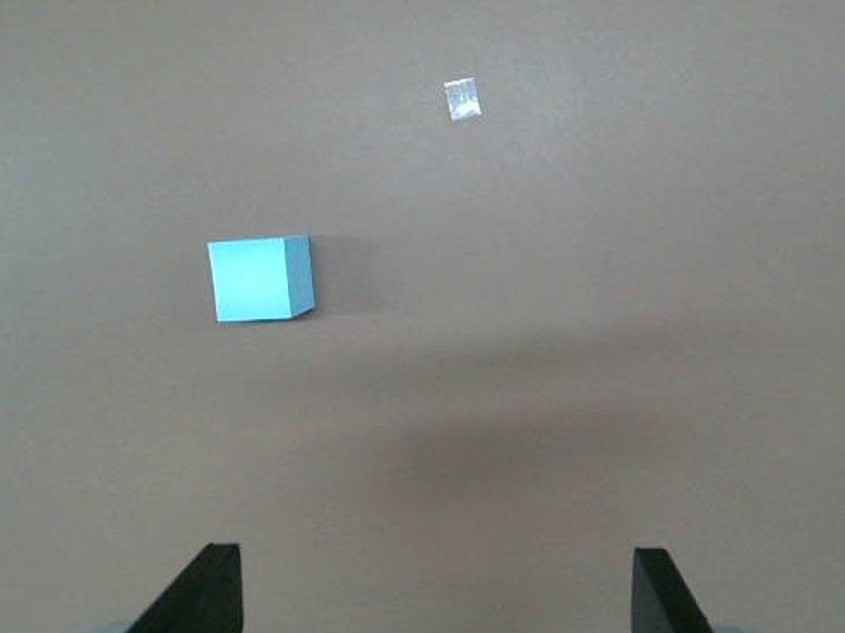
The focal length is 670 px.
For a 3.4 centimetres opening, is the blue block located at (261, 275) narrow enough? (Y/N)
Answer:
N
